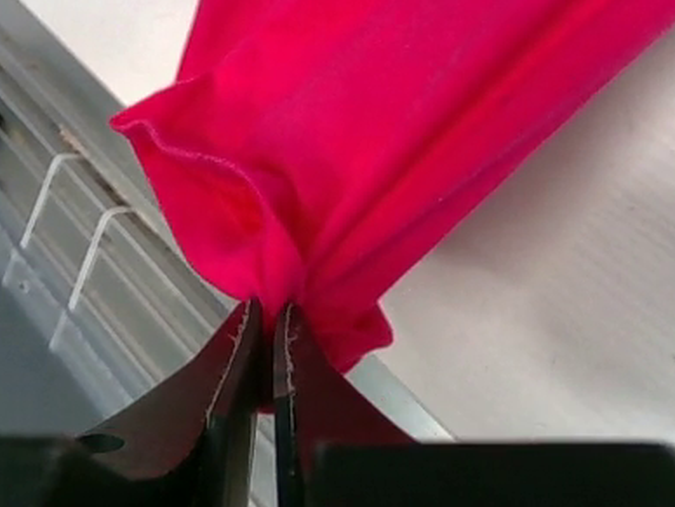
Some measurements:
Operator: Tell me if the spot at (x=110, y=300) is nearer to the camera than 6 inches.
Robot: No
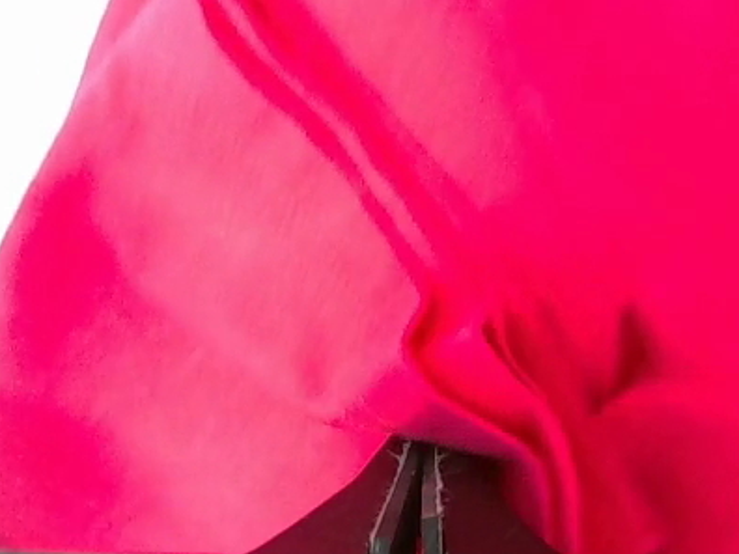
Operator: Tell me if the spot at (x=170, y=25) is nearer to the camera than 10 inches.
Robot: Yes
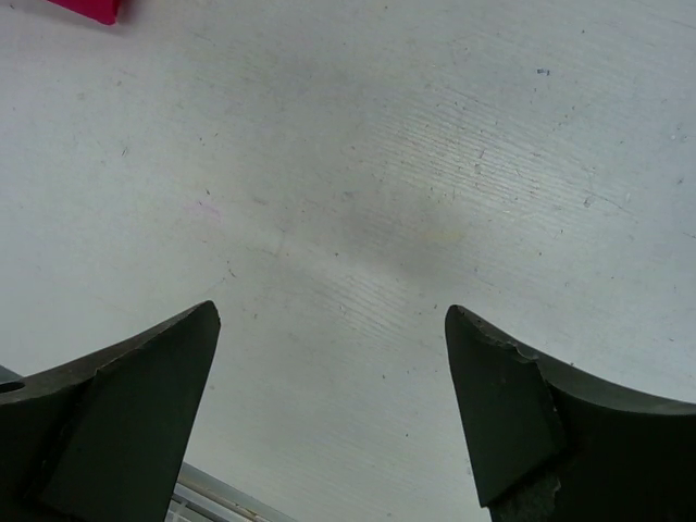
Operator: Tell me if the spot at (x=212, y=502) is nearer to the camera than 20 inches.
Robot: Yes
